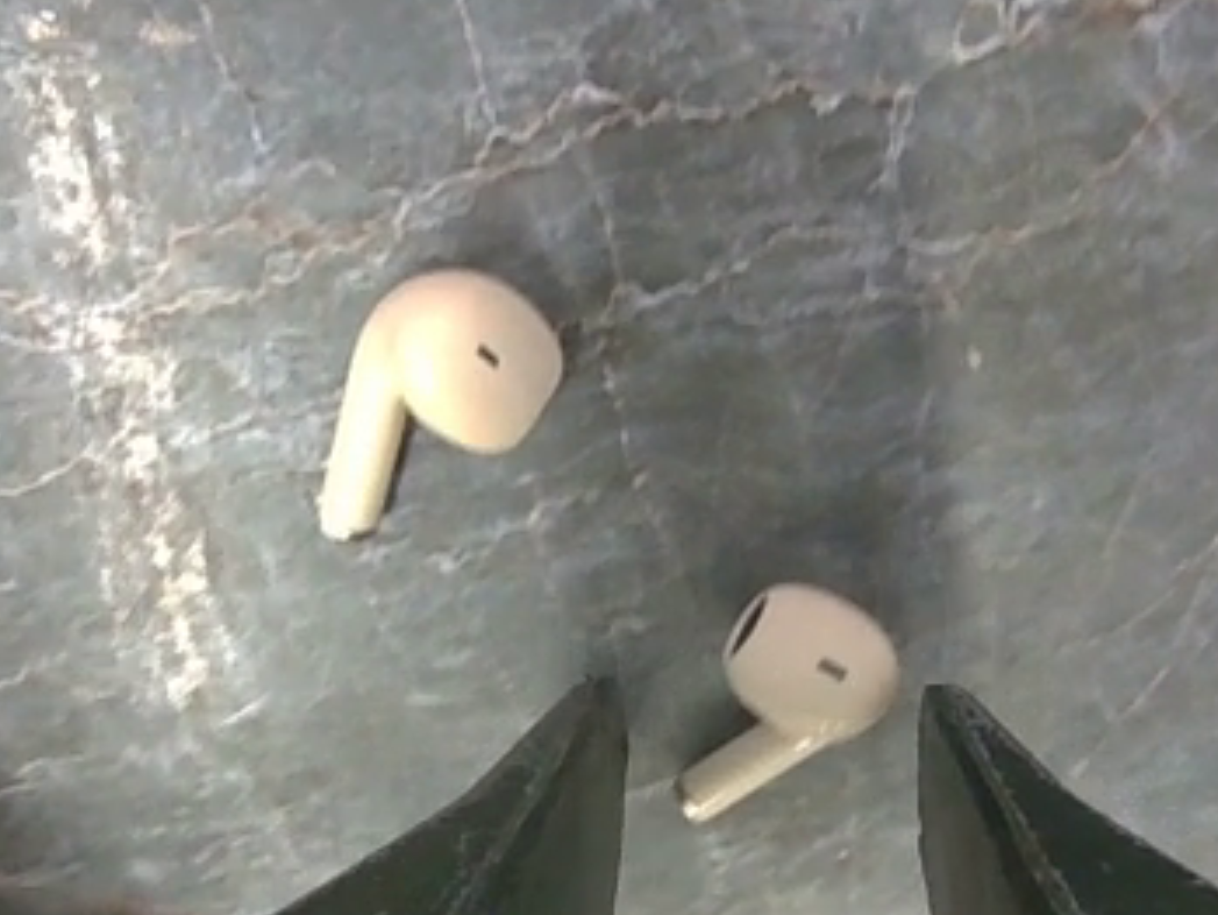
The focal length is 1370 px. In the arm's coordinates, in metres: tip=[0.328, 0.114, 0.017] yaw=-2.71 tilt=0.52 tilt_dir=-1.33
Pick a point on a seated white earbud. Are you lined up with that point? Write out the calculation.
Seated white earbud: pixel (807, 651)
Going straight down, the gripper lands at: (771, 720)
Error right in the picture ~ 0.004 m
Error up in the picture ~ 0.008 m
Picture right, in the arm's axes = (cos(yaw), sin(yaw)) = (cos(-2.71), sin(-2.71)) = (-0.908, -0.418)
Picture up, in the arm's axes = (-sin(yaw), cos(yaw)) = (0.418, -0.908)
Move = error right * picture right + error up * picture up = 0.004 * (-0.908, -0.418) + 0.008 * (0.418, -0.908) = (0.000, -0.009) m
Goal = tip + move = (0.328, 0.114) + (0.000, -0.009) = (0.328, 0.105) m
Distance to move = sqrt(0.000**2 + (-0.009)**2) = 0.009 m
Lined up (within 0.02 m)? 0.009 < 0.02, so yes
